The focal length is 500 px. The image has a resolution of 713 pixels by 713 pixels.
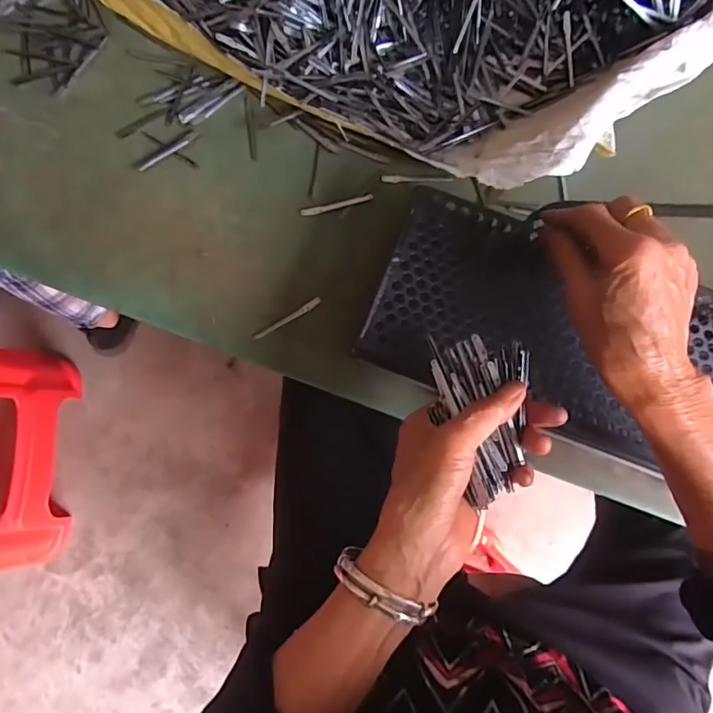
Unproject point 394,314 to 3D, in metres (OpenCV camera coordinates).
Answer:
(0.029, -0.032, 0.386)

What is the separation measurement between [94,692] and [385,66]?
43.97 inches

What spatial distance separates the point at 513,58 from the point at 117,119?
39.0 cm

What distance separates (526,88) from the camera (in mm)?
493

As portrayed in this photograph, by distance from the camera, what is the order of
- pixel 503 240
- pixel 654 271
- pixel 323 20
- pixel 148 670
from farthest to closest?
pixel 148 670 > pixel 323 20 > pixel 503 240 > pixel 654 271

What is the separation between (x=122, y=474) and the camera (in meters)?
0.998

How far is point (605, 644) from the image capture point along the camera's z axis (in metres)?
0.446

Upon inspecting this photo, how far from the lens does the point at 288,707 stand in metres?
0.272

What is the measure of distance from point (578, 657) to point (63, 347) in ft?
3.315

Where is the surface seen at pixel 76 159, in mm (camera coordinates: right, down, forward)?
(-264, -185, 474)

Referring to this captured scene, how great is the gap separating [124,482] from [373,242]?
79.5 centimetres

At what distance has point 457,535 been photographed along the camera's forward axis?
29.4cm

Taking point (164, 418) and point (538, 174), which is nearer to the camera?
point (538, 174)

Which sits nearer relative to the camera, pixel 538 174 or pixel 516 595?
pixel 538 174

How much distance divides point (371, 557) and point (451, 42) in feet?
1.592

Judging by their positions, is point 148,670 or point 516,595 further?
point 148,670

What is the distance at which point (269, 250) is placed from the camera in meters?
0.462

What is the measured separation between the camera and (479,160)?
1.495 feet

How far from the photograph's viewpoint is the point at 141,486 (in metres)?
0.993

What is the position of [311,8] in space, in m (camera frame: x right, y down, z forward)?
(-0.040, -0.306, 0.444)

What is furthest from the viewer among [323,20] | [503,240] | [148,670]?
[148,670]

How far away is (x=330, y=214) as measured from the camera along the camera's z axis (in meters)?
0.469

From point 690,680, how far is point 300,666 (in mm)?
371
